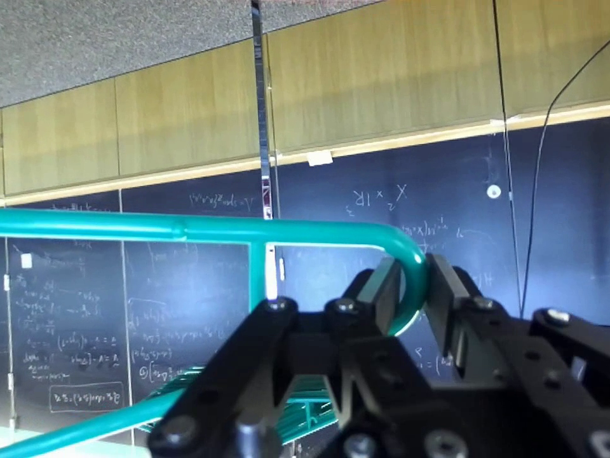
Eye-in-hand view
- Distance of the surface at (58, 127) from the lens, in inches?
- Around 112.8 inches.
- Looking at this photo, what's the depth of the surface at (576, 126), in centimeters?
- It's about 169.0 centimeters away.
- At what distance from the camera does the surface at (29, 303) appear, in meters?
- About 2.936 meters.
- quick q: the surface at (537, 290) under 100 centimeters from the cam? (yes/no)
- no
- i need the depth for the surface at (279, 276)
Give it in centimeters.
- Somewhere near 218.6 centimeters.
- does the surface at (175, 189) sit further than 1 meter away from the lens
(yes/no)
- yes
